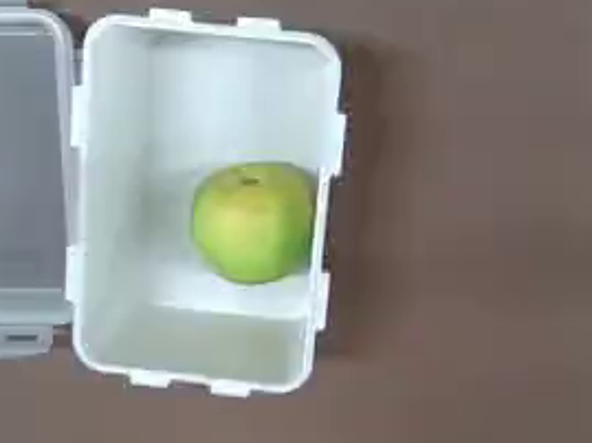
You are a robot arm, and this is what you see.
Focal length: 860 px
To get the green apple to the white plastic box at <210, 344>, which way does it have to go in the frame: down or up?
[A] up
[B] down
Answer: B
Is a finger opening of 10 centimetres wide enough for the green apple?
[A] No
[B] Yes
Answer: B
